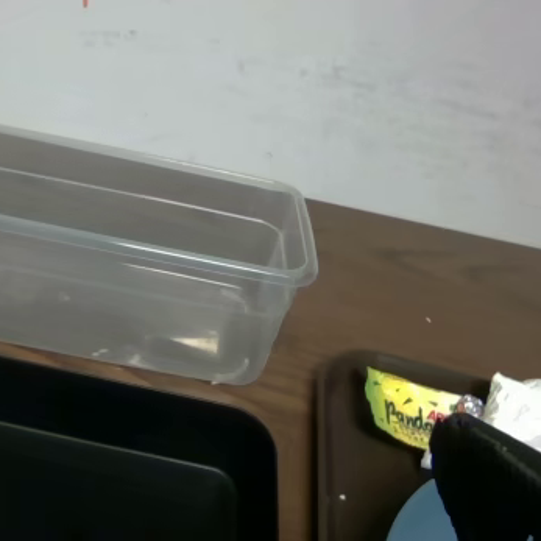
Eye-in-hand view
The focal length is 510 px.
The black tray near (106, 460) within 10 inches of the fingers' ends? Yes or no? yes
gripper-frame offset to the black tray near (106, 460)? left 1.9 inches, then down 5.5 inches, then forward 4.8 inches
